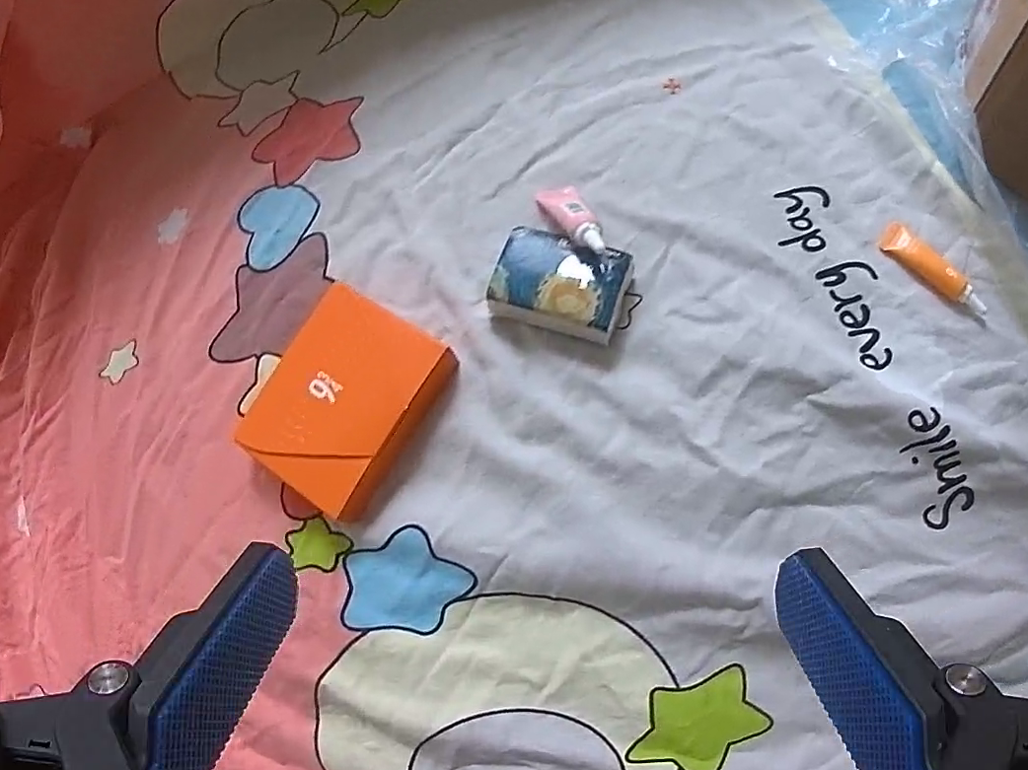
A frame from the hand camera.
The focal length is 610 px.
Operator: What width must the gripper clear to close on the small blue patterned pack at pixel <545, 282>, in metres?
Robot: 0.045 m.
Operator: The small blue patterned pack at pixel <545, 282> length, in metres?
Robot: 0.066 m.
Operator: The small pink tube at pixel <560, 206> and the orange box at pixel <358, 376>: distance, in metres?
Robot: 0.135 m.
